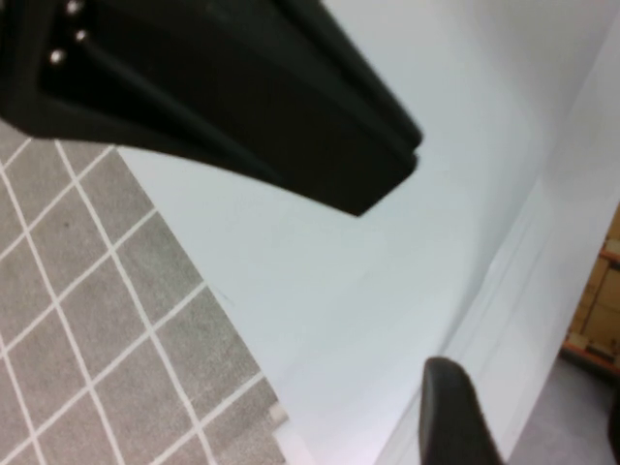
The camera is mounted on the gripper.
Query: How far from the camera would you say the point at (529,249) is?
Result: It's 21.1 centimetres away.
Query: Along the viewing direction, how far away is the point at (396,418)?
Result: Its depth is about 21.2 centimetres.
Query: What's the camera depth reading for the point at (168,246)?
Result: Looks like 27.4 centimetres.
